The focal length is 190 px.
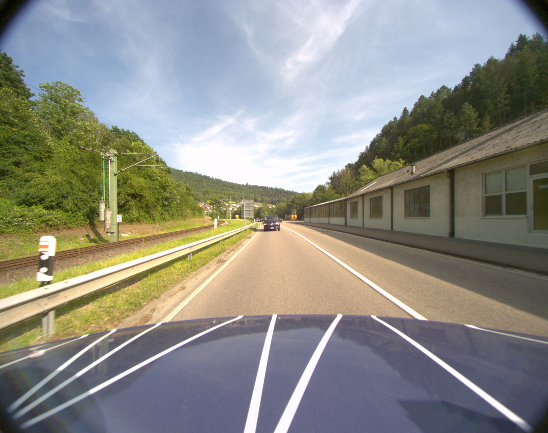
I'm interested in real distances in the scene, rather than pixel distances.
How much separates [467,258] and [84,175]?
31299 millimetres

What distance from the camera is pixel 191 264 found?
6.47 meters

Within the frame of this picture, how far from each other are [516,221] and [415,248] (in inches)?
139

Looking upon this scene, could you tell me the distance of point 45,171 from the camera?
19.5m

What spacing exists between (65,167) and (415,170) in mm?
35588

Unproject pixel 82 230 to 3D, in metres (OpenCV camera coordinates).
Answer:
(-18.99, 1.19, 18.97)

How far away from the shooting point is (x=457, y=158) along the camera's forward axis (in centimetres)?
1177

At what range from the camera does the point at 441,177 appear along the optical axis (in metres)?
10.9

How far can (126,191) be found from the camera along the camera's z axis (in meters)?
24.4

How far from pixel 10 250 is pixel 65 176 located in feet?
48.1

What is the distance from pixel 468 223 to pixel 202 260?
12489 millimetres

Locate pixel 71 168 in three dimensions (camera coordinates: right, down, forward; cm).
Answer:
(-2083, -511, 1966)

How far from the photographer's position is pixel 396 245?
31.4 feet

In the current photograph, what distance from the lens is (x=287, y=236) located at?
1668 cm

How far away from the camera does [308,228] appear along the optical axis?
81.8ft

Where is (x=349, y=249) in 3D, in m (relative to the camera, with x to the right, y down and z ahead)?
(3.66, 1.50, 9.45)

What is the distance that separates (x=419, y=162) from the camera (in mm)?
19539

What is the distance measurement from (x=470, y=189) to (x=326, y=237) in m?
8.33

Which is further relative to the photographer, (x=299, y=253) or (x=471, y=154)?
(x=471, y=154)

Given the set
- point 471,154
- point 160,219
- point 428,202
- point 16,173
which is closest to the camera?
point 471,154

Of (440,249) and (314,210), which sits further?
(314,210)

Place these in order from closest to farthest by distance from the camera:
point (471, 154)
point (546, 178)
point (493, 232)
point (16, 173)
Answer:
point (546, 178)
point (493, 232)
point (471, 154)
point (16, 173)

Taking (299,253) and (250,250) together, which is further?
(250,250)
